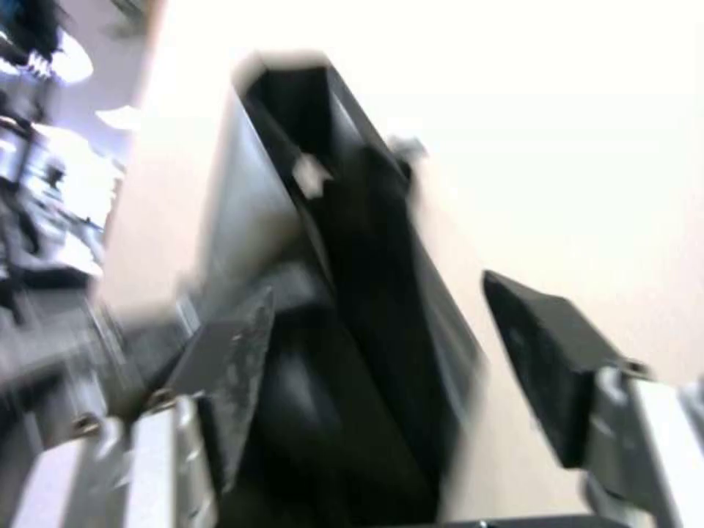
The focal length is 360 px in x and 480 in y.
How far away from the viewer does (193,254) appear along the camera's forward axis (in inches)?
19.54

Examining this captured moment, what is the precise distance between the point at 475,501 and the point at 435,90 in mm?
316

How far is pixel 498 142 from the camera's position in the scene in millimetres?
362

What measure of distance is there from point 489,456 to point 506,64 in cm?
29.4

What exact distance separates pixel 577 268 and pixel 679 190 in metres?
0.091

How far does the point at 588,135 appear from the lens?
332 mm

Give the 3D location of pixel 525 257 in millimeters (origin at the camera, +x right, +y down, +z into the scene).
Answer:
(163, -5, 337)

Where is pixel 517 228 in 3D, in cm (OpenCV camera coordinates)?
(15.8, -2.6, 34.4)

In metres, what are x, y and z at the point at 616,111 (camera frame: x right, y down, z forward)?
(0.242, -0.105, 0.325)

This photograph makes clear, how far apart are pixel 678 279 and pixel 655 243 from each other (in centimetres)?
2.7

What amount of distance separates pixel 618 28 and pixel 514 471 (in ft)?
1.065

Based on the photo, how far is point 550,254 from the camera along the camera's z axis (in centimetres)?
32.9

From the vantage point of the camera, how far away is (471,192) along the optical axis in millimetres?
365

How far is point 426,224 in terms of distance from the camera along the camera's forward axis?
0.380 metres

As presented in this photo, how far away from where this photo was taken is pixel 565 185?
0.333 metres

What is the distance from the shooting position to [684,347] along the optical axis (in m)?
0.283

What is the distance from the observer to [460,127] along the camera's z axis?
37.9cm

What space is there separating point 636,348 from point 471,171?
18.4cm
